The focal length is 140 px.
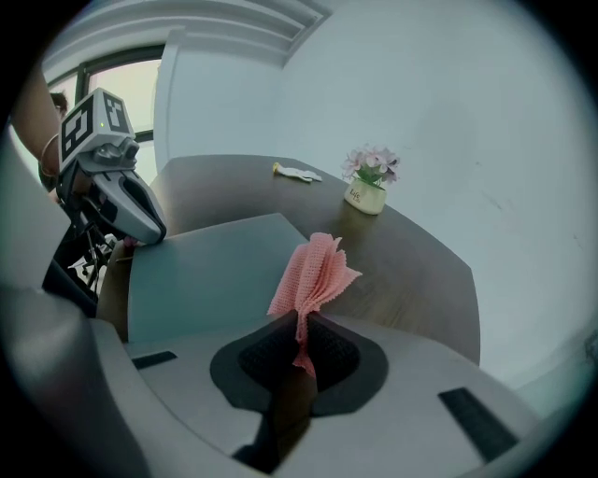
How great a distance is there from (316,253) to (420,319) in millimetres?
184

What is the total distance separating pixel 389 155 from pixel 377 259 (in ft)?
0.856

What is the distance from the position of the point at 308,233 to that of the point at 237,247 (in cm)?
12.3

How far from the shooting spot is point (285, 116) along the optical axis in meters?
0.997

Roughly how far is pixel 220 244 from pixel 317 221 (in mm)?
187

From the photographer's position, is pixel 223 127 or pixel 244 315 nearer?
pixel 244 315

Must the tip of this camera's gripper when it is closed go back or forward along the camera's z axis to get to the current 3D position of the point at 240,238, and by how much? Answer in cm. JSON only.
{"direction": "forward", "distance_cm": 7.3}

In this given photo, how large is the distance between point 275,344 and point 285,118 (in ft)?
4.844

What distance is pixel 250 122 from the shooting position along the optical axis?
937 mm

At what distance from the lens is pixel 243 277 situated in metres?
0.136

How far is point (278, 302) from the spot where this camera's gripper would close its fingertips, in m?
0.021

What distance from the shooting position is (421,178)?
1.408ft

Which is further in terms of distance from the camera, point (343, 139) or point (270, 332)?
point (343, 139)

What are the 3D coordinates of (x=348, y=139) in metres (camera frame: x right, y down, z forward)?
(0.254, -0.541, 0.637)

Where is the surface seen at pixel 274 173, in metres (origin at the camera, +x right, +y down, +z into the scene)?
(-0.107, -0.269, 0.524)

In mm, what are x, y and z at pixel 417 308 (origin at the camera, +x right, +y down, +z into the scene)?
(169, 99, 160)

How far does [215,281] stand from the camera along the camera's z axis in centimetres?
12.4

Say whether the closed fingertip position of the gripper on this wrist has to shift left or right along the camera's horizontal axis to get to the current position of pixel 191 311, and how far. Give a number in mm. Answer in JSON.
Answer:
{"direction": "left", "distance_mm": 87}

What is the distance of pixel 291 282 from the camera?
0.126 metres

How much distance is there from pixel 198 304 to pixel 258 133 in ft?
4.491

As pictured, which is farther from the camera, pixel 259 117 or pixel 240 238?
pixel 259 117

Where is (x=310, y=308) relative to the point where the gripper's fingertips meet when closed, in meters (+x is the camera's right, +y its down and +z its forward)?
(0.014, -0.001, -0.004)

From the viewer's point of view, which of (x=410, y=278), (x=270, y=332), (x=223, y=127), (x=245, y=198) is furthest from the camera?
(x=223, y=127)

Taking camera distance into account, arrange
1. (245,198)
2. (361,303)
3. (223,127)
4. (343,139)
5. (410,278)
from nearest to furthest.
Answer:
(361,303)
(410,278)
(245,198)
(343,139)
(223,127)

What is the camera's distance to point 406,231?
377 millimetres

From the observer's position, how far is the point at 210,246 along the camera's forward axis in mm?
156

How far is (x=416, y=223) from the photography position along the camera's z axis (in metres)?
0.482
